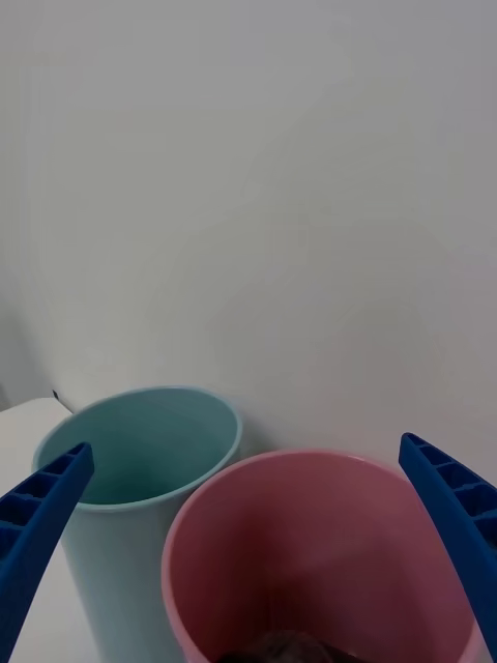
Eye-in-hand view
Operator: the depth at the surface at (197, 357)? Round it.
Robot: 43 centimeters.
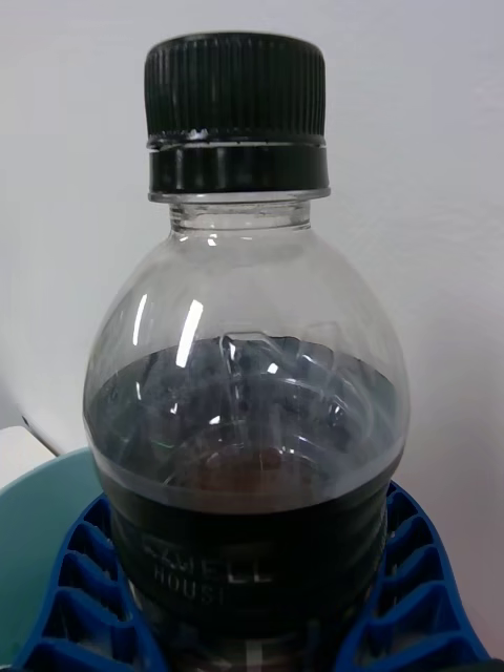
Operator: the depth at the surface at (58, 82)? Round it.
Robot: 27 centimeters.
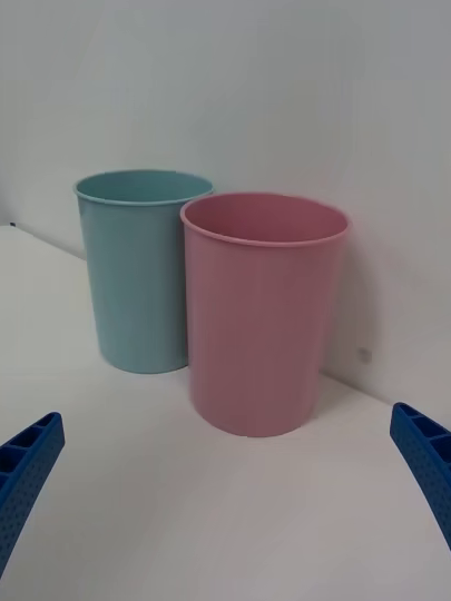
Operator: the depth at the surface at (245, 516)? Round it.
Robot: 38 centimeters.
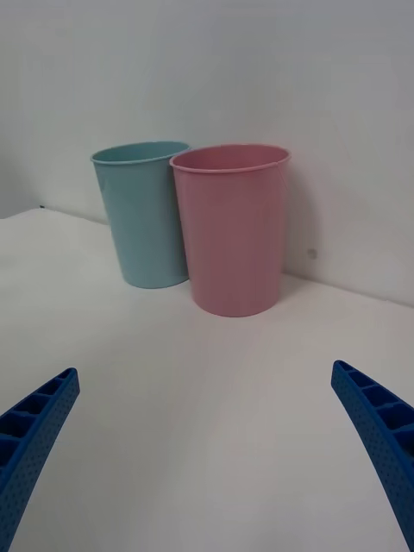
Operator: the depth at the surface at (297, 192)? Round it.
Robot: 53 centimeters.
